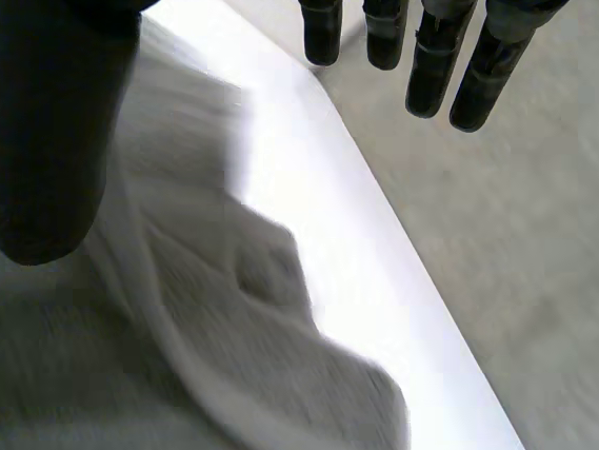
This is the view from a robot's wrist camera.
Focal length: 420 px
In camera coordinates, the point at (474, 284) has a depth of 58 centimeters.
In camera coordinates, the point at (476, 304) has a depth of 58 centimeters.
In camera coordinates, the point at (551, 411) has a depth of 50 centimeters.
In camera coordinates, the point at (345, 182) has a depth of 57 centimeters.
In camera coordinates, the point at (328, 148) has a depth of 60 centimeters.
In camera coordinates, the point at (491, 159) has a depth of 60 centimeters.
